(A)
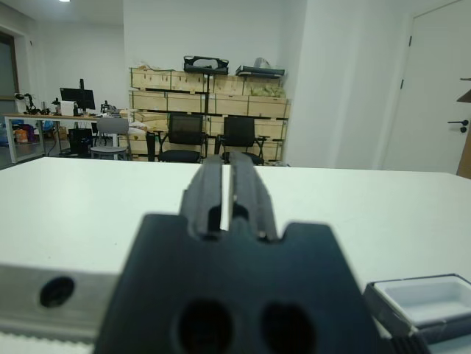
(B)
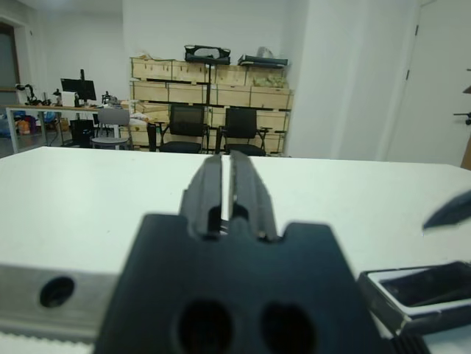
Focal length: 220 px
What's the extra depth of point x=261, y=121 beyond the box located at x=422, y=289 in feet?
~9.1 feet
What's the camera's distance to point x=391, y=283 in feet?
~0.6 feet
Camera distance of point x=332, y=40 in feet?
~8.4 feet
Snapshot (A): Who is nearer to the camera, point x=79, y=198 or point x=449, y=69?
point x=79, y=198
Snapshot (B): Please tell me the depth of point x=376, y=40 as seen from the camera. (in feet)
~8.4 feet
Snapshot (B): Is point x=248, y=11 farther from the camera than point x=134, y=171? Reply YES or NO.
YES
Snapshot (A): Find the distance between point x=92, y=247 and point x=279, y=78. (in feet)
~10.6 feet
